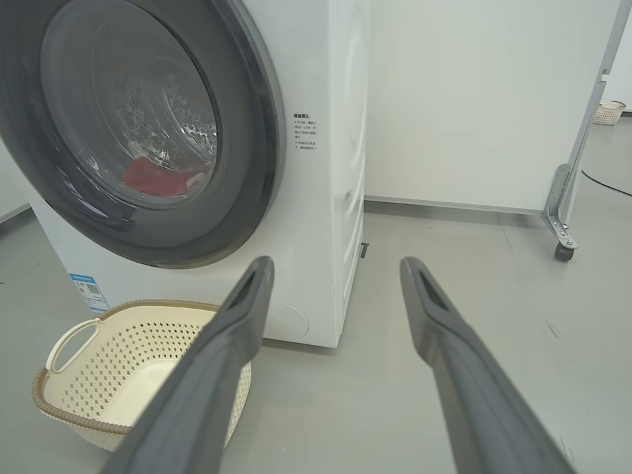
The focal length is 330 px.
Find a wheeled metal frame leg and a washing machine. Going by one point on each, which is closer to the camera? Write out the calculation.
Wheeled metal frame leg: at (559, 228), depth ≈ 94.1 cm
Washing machine: at (179, 106), depth ≈ 48.3 cm
Comparison: 48.3 < 94.1
Closer to the camera: washing machine
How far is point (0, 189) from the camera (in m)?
1.048
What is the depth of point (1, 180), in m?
1.047
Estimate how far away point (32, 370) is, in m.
0.632
